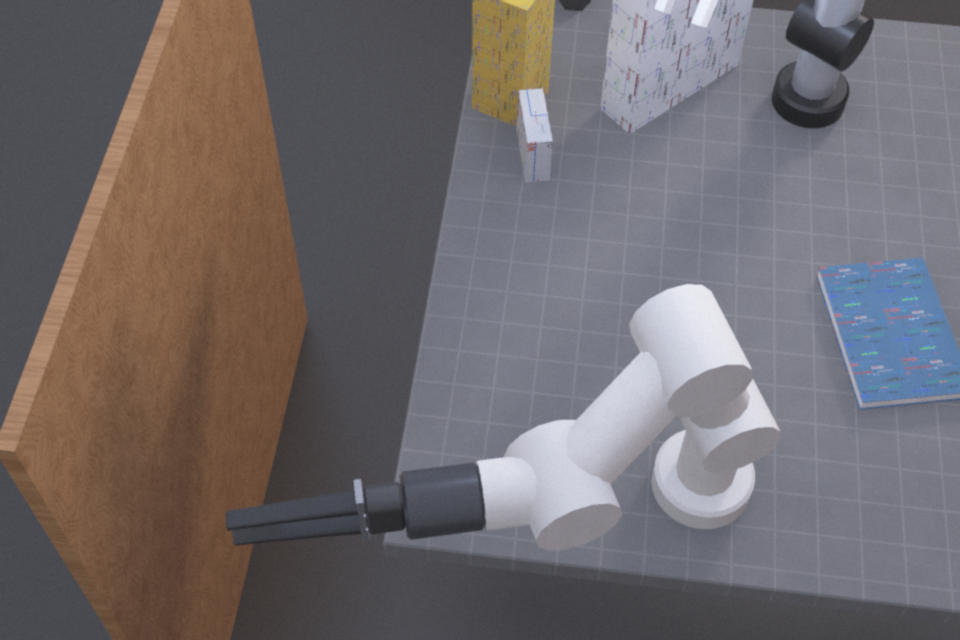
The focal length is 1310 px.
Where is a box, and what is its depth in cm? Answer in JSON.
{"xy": [534, 135], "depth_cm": 151.9}
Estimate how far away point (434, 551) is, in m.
1.31
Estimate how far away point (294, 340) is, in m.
2.43
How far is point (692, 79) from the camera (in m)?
1.63
